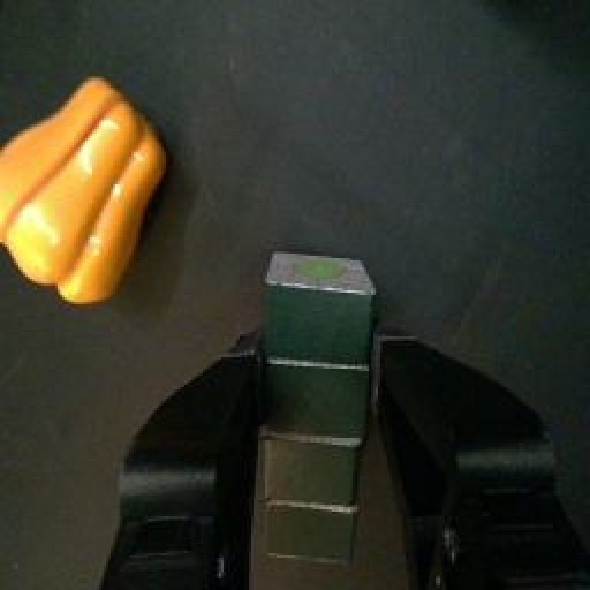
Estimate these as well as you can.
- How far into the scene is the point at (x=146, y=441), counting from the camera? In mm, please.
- Around 74 millimeters.
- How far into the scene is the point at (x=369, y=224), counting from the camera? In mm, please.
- Around 140 millimeters.
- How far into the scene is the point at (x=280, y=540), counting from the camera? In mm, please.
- Around 135 millimeters.
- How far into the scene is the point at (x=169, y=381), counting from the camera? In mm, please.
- Around 165 millimeters.
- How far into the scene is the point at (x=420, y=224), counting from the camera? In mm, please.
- Around 138 millimeters.
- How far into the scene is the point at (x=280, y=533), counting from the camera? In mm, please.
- Around 134 millimeters.
